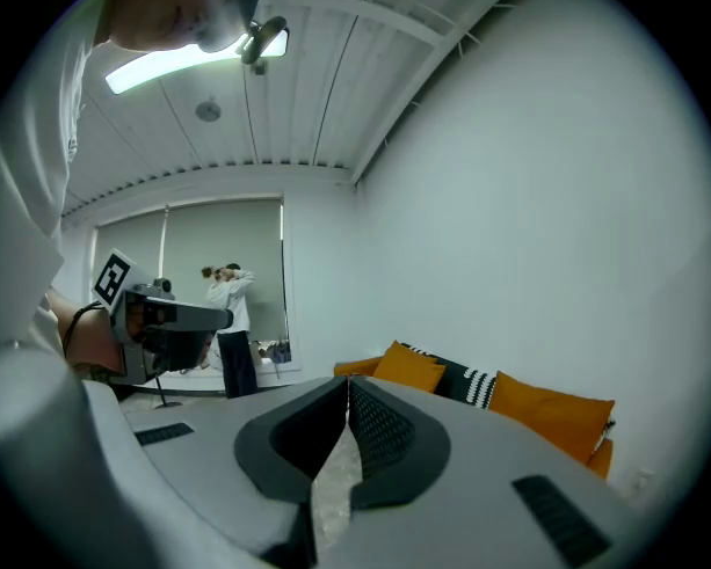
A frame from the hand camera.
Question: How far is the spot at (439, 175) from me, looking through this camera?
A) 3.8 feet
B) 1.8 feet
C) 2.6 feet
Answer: A)

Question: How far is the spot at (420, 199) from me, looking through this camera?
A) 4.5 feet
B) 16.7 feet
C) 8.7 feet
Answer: A)

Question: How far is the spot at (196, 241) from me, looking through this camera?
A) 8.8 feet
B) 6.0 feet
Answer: B)

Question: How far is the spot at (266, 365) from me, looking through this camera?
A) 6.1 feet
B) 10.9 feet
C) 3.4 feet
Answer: A)

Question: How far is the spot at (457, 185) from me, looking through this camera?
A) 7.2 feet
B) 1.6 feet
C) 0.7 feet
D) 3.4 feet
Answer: D)

